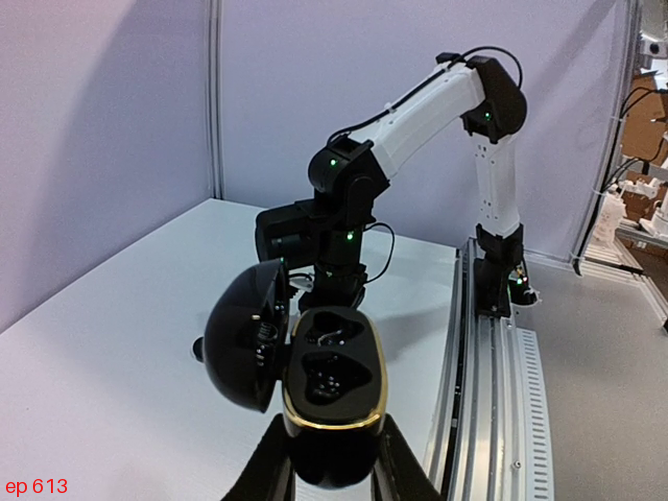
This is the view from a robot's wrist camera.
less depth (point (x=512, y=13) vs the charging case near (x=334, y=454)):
the charging case near (x=334, y=454)
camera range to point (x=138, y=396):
39.6 cm
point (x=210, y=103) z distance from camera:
91.6 cm
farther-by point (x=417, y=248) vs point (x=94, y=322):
30.3 cm
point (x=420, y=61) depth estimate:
71.2 cm
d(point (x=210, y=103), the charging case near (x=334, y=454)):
101.9 cm
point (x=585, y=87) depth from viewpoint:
59.8 cm
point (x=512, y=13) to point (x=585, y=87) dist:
23.0 cm
